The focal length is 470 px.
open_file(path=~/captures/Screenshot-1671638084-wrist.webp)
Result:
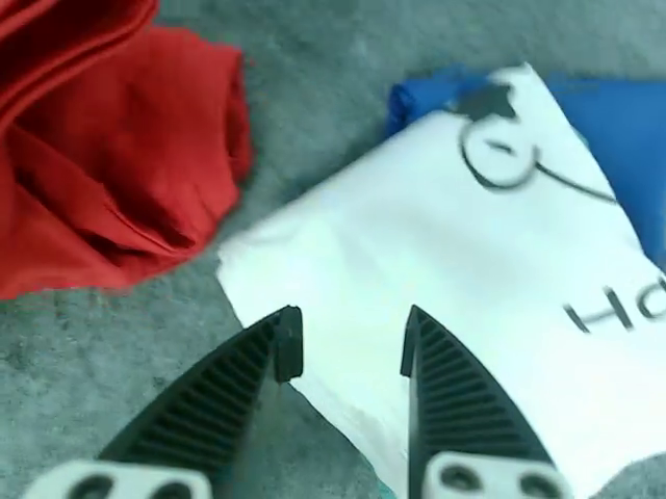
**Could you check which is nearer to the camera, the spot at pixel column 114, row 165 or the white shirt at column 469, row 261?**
the white shirt at column 469, row 261

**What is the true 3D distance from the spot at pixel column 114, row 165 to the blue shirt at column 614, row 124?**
roughly 9 inches

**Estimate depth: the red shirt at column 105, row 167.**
roughly 8 inches

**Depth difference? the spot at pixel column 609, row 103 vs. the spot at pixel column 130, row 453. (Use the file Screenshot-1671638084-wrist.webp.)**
roughly 6 inches

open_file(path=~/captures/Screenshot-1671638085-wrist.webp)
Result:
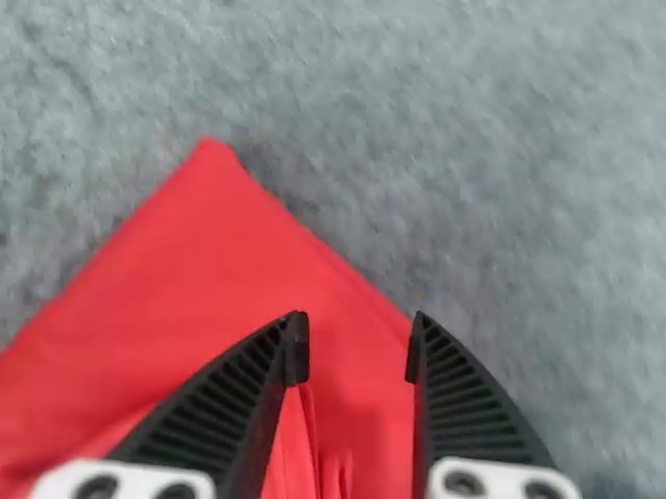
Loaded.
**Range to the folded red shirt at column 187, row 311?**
roughly 7 inches

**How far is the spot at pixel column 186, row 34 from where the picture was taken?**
roughly 7 inches

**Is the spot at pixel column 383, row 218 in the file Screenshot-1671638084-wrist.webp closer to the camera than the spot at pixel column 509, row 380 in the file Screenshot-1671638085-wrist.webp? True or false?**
true

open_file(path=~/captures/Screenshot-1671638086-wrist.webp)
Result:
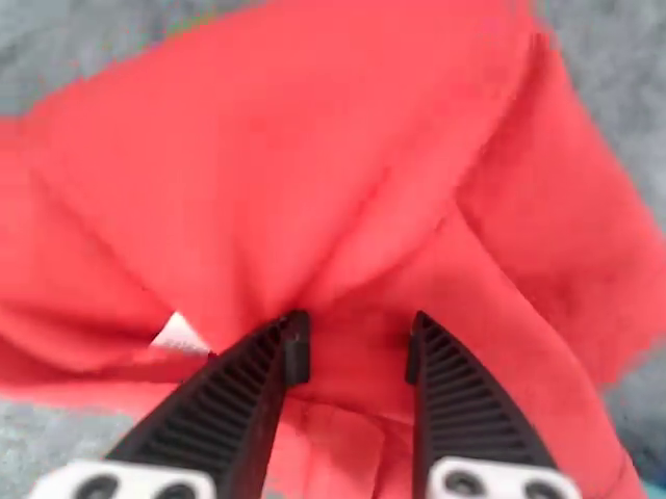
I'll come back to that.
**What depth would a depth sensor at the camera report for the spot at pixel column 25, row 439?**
roughly 6 inches

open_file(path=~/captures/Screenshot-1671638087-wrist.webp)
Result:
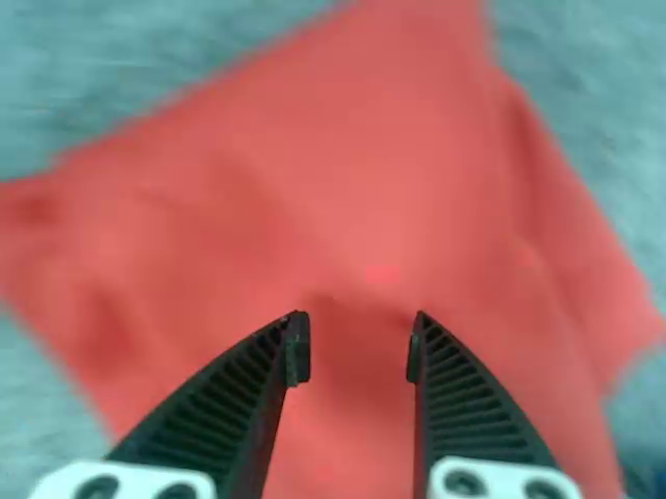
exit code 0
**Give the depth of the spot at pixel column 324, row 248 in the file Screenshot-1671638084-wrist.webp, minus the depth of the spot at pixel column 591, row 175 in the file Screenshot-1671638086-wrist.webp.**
2 inches

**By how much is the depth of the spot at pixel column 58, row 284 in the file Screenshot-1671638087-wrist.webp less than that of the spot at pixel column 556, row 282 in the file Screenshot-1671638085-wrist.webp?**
3 inches

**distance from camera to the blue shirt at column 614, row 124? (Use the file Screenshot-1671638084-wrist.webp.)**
roughly 9 inches

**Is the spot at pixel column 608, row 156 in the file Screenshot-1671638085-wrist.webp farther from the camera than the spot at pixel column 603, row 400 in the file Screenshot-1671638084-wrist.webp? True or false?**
true

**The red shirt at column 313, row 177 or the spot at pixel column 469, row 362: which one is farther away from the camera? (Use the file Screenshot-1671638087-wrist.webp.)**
the red shirt at column 313, row 177

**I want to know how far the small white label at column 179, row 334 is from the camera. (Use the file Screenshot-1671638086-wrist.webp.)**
roughly 5 inches

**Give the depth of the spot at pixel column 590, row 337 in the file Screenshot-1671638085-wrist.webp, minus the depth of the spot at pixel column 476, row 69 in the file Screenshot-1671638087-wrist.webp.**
2 inches

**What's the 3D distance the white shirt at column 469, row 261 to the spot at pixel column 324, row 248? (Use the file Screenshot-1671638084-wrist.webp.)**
roughly 2 inches

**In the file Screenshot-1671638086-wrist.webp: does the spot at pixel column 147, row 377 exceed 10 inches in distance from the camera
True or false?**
false

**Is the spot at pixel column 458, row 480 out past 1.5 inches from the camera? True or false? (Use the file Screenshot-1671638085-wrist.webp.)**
true

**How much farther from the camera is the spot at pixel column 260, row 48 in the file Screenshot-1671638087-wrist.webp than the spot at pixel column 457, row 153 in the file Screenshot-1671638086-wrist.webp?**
1 inch

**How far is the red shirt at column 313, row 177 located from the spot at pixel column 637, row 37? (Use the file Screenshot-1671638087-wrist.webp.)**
roughly 5 inches

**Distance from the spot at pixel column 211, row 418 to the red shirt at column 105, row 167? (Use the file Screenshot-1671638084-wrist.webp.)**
roughly 6 inches

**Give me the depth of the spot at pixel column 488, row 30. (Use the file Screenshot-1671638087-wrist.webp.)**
roughly 6 inches

